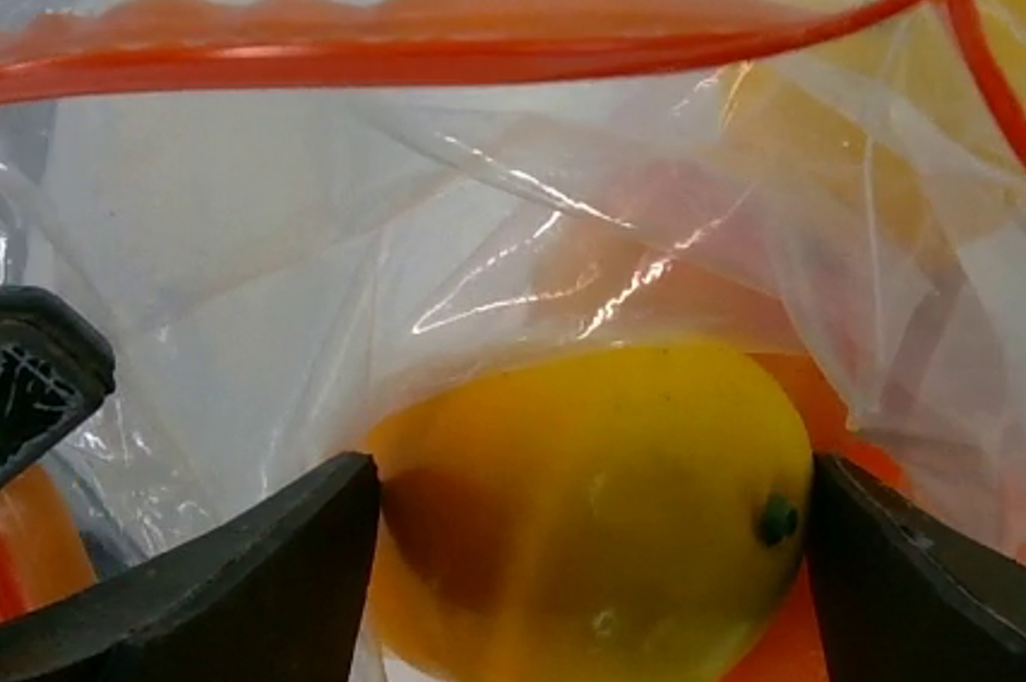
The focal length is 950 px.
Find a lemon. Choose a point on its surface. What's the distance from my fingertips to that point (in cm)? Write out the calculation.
Where the fingertips would meet: at (588, 469), depth ~ 14.9 cm
Lemon: at (565, 575), depth ~ 12.4 cm
Ahead = object depth - fingertip depth = 12.4 - 14.9 = -2.5 cm
Right of the fingertips ~ -0.2 cm
Down from the fingertips ~ 1.1 cm
Straight-line distance = sqrt(ahead**2 + right**2 + down**2) = sqrt((-2.5)**2 + (-0.2)**2 + 1.1**2) = 2.7 cm
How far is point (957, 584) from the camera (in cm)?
9.2
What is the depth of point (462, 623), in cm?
13.0
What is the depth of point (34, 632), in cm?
7.8
